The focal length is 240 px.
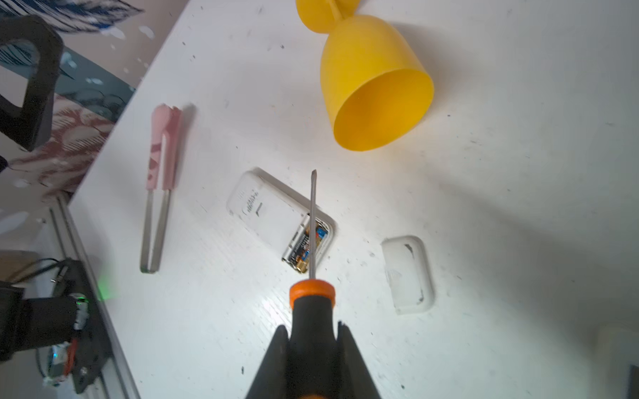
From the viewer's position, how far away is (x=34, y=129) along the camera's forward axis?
0.148 m

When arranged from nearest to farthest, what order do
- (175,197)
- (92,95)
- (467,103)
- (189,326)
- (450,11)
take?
(467,103) < (450,11) < (189,326) < (175,197) < (92,95)

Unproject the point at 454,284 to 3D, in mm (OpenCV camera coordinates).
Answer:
(102, 60, 184)

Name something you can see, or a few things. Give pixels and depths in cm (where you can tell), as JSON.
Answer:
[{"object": "batteries", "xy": [303, 245]}, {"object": "white remote", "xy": [265, 208], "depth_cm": 25.4}, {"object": "screwdriver", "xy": [312, 304], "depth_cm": 8.6}]

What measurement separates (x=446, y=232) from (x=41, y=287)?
691 mm

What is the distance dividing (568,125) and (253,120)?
0.308 meters

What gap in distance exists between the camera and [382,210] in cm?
21.9

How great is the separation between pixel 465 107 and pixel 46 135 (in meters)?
0.320

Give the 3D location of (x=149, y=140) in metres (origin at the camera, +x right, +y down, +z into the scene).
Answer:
(-0.304, -0.098, 0.418)

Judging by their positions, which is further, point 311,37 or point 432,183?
point 311,37

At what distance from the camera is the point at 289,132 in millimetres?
288

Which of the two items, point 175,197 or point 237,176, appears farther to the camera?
point 175,197

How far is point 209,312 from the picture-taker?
270mm

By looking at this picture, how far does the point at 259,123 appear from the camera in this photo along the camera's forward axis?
0.313 meters

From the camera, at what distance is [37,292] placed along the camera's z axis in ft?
1.448

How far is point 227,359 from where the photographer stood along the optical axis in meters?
0.246

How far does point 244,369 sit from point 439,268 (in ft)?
0.674

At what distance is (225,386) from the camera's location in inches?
9.42
